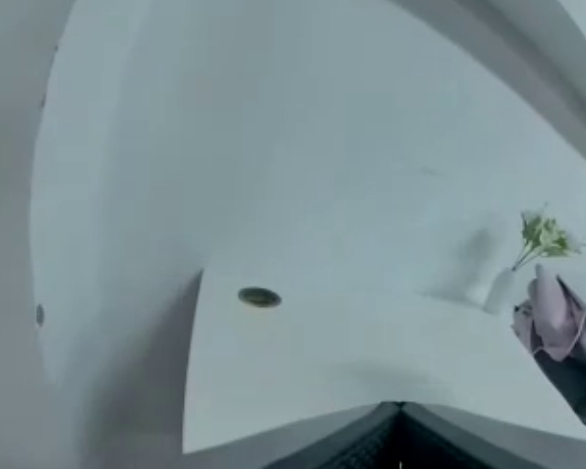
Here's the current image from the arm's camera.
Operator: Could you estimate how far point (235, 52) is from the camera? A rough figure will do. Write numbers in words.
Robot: Eighteen inches
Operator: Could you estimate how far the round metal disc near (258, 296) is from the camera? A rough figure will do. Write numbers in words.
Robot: Nineteen inches
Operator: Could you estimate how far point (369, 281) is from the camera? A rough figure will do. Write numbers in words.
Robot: Twenty-four inches
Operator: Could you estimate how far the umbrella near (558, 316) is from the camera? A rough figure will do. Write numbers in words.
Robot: Six inches
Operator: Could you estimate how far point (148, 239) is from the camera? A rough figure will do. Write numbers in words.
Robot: Twenty inches
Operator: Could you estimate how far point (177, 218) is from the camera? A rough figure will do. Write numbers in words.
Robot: Twenty inches
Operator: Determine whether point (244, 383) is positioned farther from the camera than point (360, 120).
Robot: No
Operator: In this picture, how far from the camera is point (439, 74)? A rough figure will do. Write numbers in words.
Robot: Twenty inches
